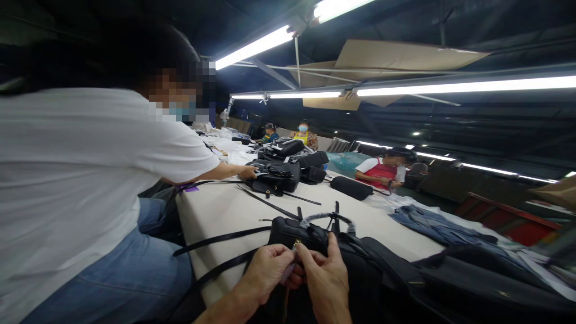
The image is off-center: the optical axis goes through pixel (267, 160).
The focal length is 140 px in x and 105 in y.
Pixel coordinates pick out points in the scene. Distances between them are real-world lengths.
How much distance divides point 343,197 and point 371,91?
49.46 inches

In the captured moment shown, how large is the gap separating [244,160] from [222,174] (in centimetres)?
61.1

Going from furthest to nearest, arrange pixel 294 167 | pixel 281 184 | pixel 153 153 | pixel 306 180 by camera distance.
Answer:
pixel 306 180
pixel 294 167
pixel 281 184
pixel 153 153

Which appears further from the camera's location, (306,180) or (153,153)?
(306,180)

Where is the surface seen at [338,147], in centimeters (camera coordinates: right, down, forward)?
(159.4, -38.6, 317.7)

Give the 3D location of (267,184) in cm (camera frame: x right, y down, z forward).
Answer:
(0.0, 19.1, 85.9)

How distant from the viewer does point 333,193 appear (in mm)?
1026

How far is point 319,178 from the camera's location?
3.825 feet

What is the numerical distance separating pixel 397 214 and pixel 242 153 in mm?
1212

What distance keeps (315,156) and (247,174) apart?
669mm

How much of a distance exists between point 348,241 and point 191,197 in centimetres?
57.8

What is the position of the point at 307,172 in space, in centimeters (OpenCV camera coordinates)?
(29.0, 11.4, 102.8)

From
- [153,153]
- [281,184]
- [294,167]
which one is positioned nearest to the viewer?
[153,153]

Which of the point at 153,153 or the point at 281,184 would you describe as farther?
the point at 281,184

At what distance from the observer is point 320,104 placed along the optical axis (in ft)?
6.001

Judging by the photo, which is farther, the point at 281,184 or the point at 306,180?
the point at 306,180

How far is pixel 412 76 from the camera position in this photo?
3.196ft

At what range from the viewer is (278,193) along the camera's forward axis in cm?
80.5

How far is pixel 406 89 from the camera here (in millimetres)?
1197

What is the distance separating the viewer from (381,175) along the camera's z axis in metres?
1.599

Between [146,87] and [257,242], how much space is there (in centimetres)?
61.9

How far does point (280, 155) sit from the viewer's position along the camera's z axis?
1304 millimetres

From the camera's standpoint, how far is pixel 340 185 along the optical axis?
1.124 metres
